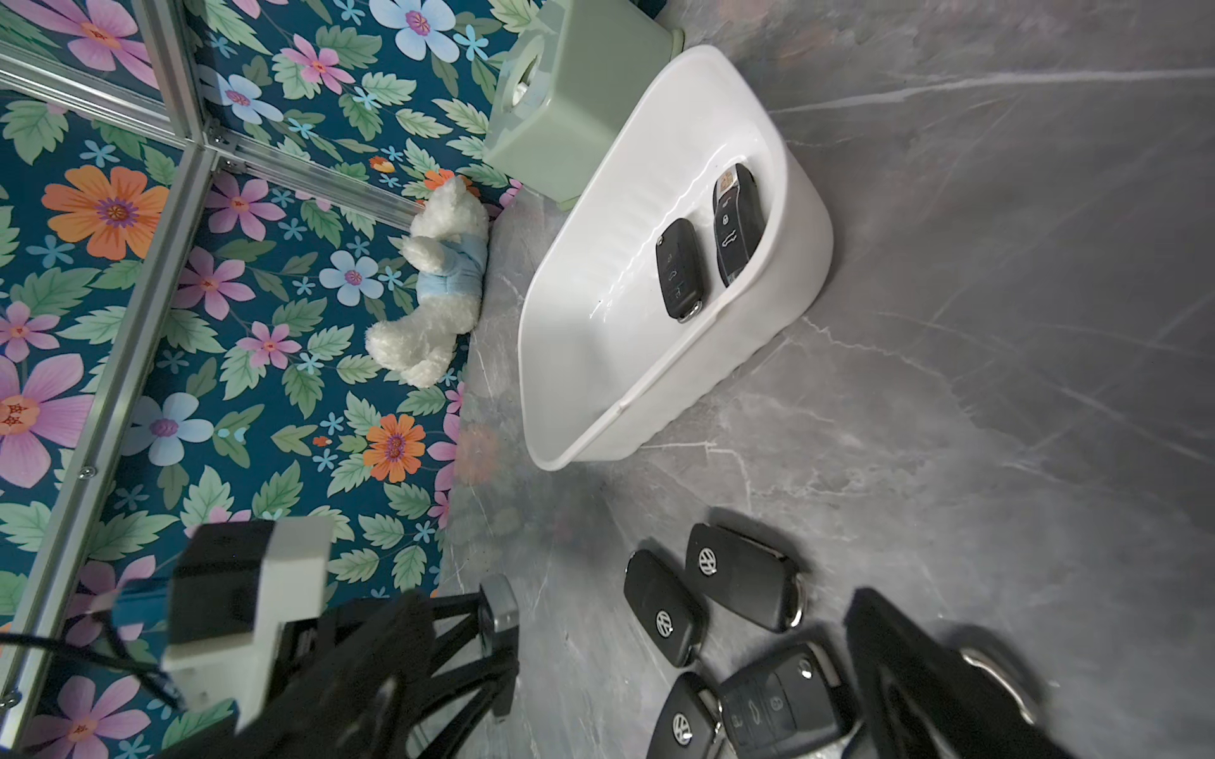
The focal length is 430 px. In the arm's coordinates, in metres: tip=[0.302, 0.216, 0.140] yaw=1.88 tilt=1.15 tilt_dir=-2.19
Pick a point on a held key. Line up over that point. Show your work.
Held key: at (499, 614)
Where the gripper would land: (896, 582)
Gap right in the picture: about -0.152 m
Gap up in the picture: about -0.021 m
Picture right, in the arm's axes = (cos(yaw), sin(yaw)) = (cos(1.88), sin(1.88)) = (-0.304, 0.953)
Picture up, in the arm's axes = (-sin(yaw), cos(yaw)) = (-0.953, -0.304)
Move = gap right * picture right + gap up * picture up = -0.152 * (-0.304, 0.953) + (-0.021) * (-0.953, -0.304) = (0.066, -0.138) m
Goal = tip + move = (0.302, 0.216) + (0.066, -0.138) = (0.368, 0.078) m
Length of the move = sqrt(0.066^2 + (-0.138)^2) = 0.153 m
Lined up to begin with (within 0.02 m)? 0.153 >= 0.02, so no
